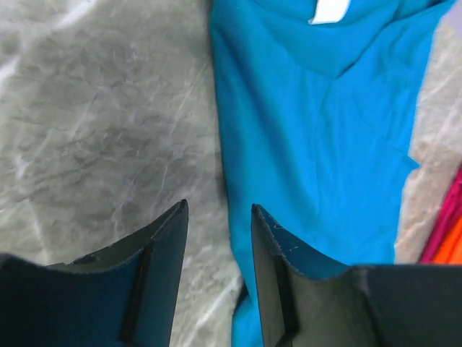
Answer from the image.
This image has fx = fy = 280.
Q1. Turning the image 90 degrees counterclockwise, in which half would the small white tag seen at x=330, y=11 land, bottom or top?
A1. Top.

Q2. For the small white tag seen at x=330, y=11 to be deleted by the crop, which half of the frame should be trimmed off, right or left?
A2. Right.

Q3. With sorted(objs, key=lambda o: o.x), would the magenta-pink cloth seen at x=450, y=213 appear before or after a detection at the image's centre column?
A3. After.

